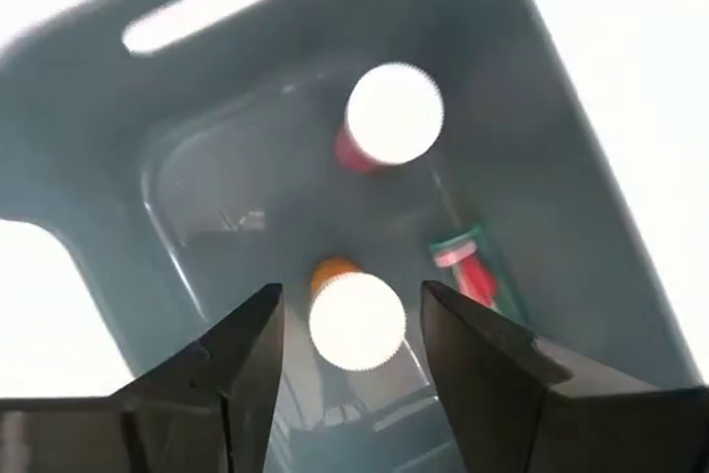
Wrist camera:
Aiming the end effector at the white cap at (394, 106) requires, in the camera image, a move up.
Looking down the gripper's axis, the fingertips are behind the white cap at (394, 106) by 3 cm.
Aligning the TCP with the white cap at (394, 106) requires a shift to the right.
